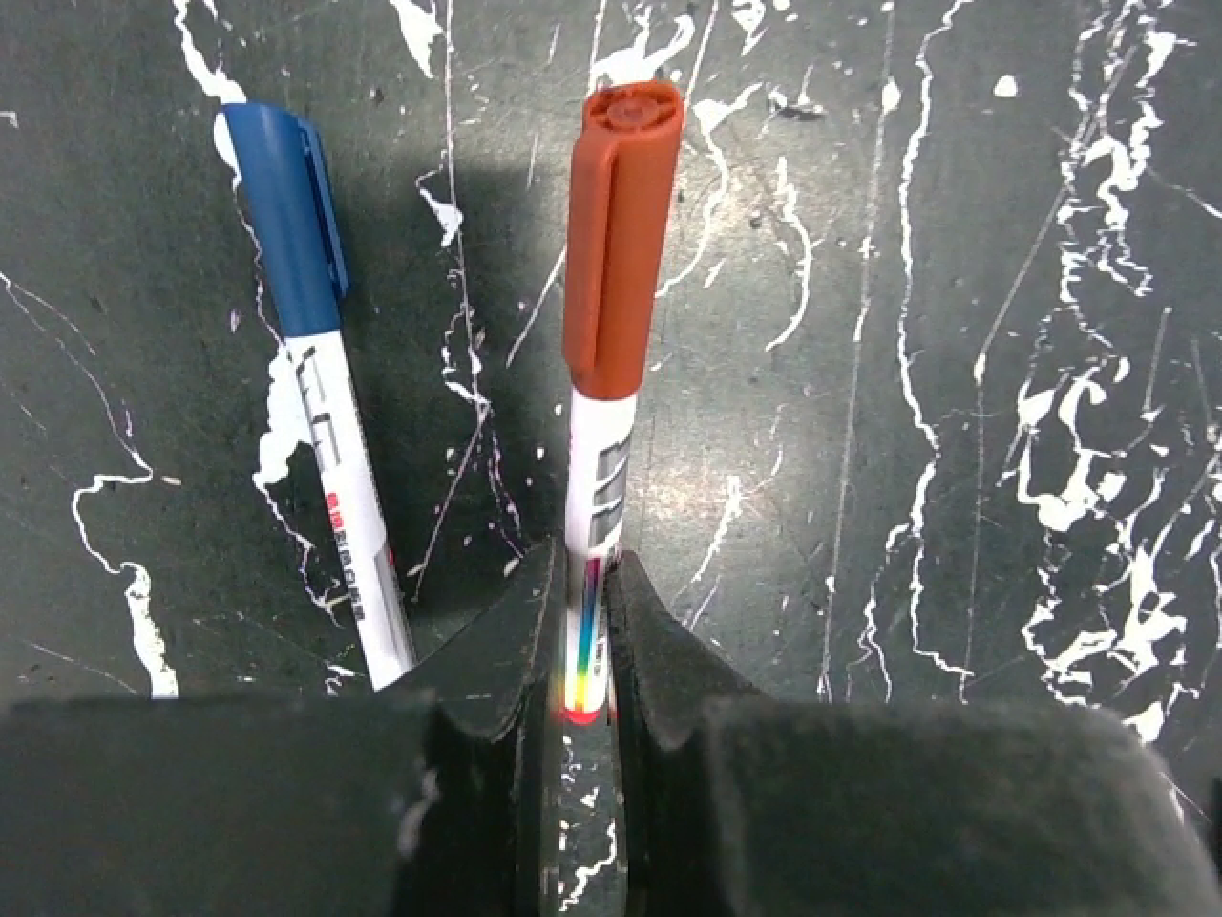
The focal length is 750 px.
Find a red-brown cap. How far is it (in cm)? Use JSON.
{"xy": [625, 153], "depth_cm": 8.4}
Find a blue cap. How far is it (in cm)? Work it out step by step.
Position in the image: (277, 144)
Opposite edges: (266, 105), (325, 331)
Size in pixels = √((325 - 266)² + (331 - 105)²) = 234 px
Physical size ≈ 4.0 cm
Depth = focal length · physical size / size in pixels = 750 · 4.0 / 234 = 12.8 cm
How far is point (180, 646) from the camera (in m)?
0.166
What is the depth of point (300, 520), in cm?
16.3
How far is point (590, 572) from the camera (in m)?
0.136
